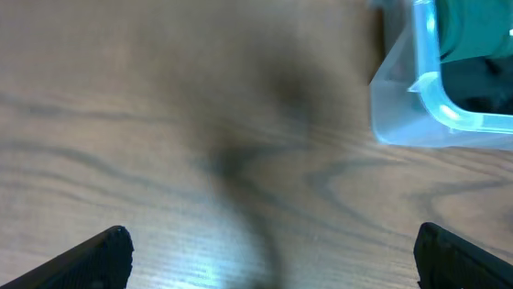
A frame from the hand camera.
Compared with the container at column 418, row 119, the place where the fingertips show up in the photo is lower.
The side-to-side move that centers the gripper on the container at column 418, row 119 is 11.6 cm to the right.
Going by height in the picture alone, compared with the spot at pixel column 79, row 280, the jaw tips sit higher.
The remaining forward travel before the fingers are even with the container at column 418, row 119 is 13.8 cm.
